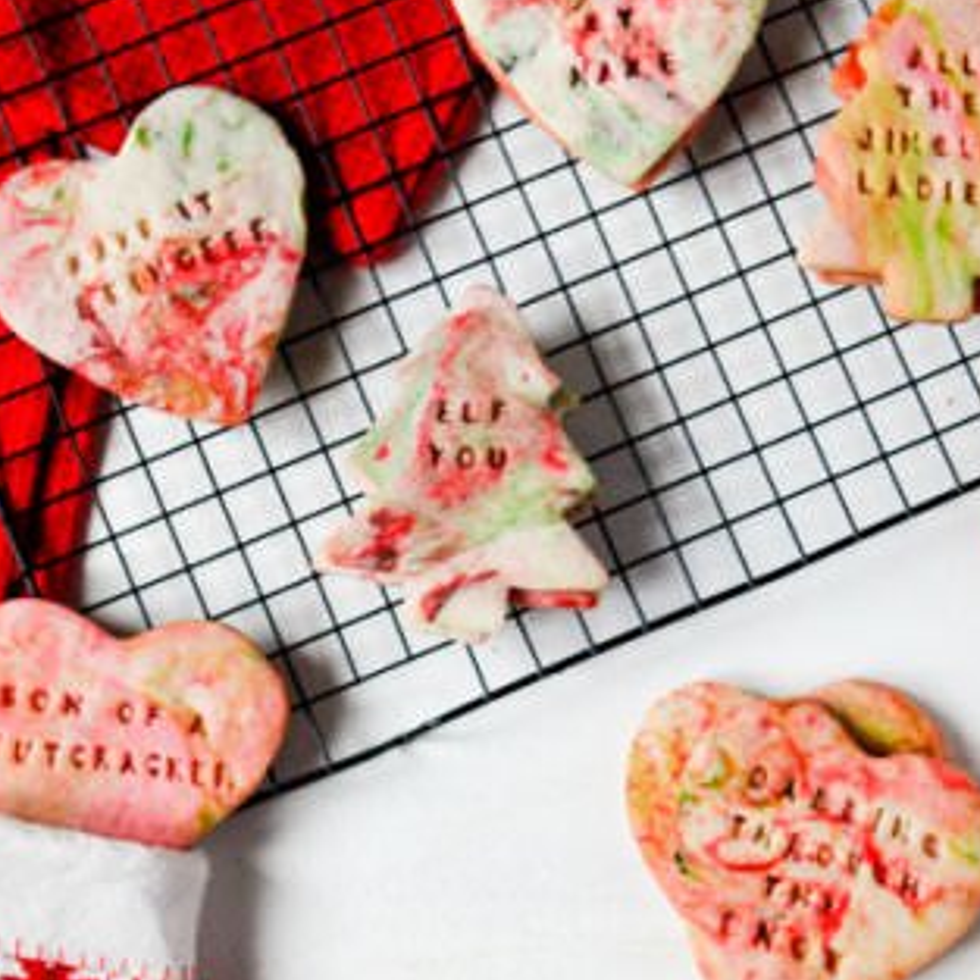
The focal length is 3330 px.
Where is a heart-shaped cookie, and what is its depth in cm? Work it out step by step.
Pixel: (809, 843)
Edges: (637, 740), (962, 934)
Size in pixels = √((962 − 637)² + (934 − 740)²) = 378 px
True size ≈ 10.6 cm
Depth = focal length × true size / size in pixels = 3330 × 10.6 / 378 = 93.4 cm
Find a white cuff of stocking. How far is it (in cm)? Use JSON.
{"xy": [57, 897], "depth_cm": 93.1}
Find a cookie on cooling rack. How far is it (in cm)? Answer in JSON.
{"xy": [940, 161], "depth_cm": 91.6}
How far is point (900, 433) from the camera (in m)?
0.944
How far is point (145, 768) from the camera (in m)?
0.934
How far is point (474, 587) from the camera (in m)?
0.916
